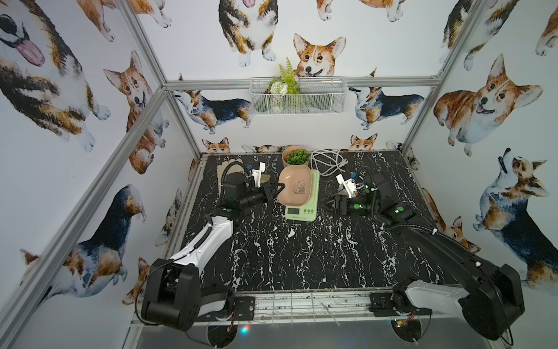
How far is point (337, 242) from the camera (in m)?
0.906
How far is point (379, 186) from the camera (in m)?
0.585
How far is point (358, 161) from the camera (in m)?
1.208
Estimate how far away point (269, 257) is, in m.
0.869
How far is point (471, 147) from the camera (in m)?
0.827
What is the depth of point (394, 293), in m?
0.686
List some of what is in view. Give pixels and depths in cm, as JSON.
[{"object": "green artificial plant", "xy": [296, 158], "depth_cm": 102.7}]
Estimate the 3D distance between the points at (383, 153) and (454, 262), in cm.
86.3
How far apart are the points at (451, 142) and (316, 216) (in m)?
0.690
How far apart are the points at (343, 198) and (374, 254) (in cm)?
36.2
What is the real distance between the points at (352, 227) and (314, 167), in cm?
37.5
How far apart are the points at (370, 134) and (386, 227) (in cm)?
74.7
